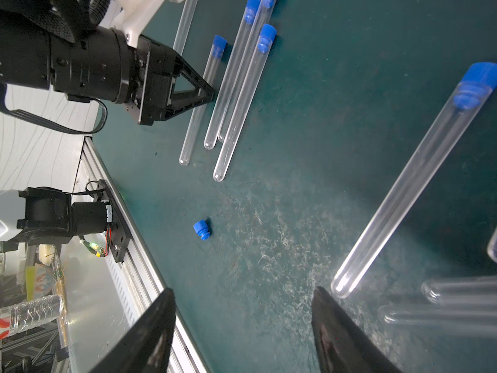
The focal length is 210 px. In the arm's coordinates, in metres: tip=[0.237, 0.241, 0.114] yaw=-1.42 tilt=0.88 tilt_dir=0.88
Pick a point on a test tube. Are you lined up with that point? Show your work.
Test tube: at (482, 78)
Where the gripper would land, going straight down: (320, 262)
Error right in the image ≈ 0.101 m
Error up in the image ≈ 0.109 m
Image right, in the arm's axes = (cos(yaw), sin(yaw)) = (cos(-1.42), sin(-1.42)) = (0.150, -0.989)
Image up, in the arm's axes = (-sin(yaw), cos(yaw)) = (0.989, 0.150)
Move = error right · image right + error up · image up = 0.101 · (0.150, -0.989) + 0.109 · (0.989, 0.150) = (0.123, -0.084) m
New position = tip + move = (0.237, 0.241) + (0.123, -0.084) = (0.360, 0.157) m
Length of the move = √(0.123² + (-0.084)²) = 0.149 m
Lined up (within 0.02 m)? 0.149 ≥ 0.02, so no
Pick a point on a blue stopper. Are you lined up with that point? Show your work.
Blue stopper: at (200, 227)
Where the gripper would land, going straight down: (320, 262)
Error right in the image ≈ -0.138 m
Error up in the image ≈ 0.022 m
Image right, in the arm's axes = (cos(yaw), sin(yaw)) = (cos(-1.42), sin(-1.42)) = (0.150, -0.989)
Image up, in the arm's axes = (-sin(yaw), cos(yaw)) = (0.989, 0.150)
Move = error right · image right + error up · image up = -0.138 · (0.150, -0.989) + 0.022 · (0.989, 0.150) = (0.001, 0.140) m
New position = tip + move = (0.237, 0.241) + (0.001, 0.140) = (0.238, 0.381) m
Length of the move = √(0.001² + 0.140²) = 0.140 m
Lined up (within 0.02 m)? 0.140 ≥ 0.02, so no
